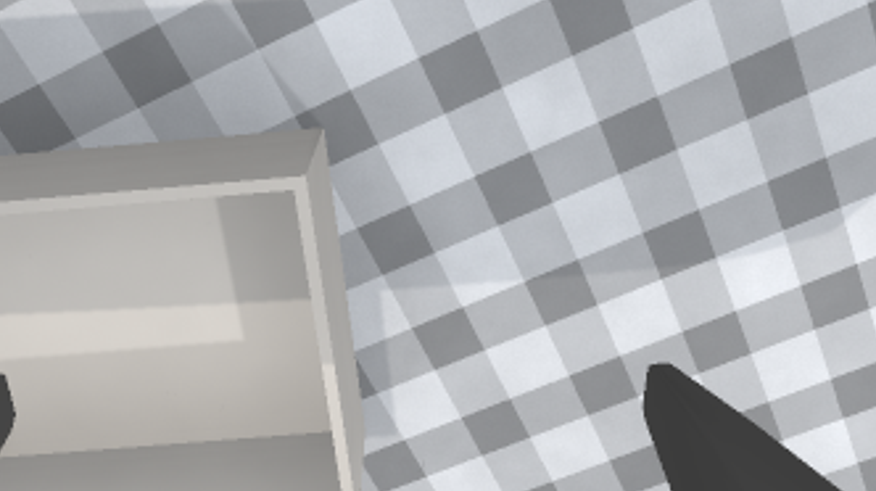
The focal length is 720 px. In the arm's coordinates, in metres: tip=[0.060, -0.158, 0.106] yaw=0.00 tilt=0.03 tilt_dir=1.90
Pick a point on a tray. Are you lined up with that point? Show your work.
Tray: at (67, 304)
Going straight down, the gripper lands at: (371, 126)
Gap right in the picture ≈ -0.098 m
Gap up in the picture ≈ -0.057 m
Picture right, in the arm's axes = (cos(yaw), sin(yaw)) = (cos(0.00), sin(0.00)) = (1.000, 0.000)
Picture up, in the arm's axes = (-sin(yaw), cos(yaw)) = (0.000, 1.000)
Move = gap right * picture right + gap up * picture up = -0.098 * (1.000, 0.000) + (-0.057) * (0.000, 1.000) = (-0.098, -0.057) m
Goal = tip + move = (0.060, -0.158) + (-0.098, -0.057) = (-0.038, -0.215) m
Distance to move = sqrt((-0.098)^2 + (-0.057)^2) = 0.113 m
Lined up (within 0.02 m)? 0.113 >= 0.02, so no
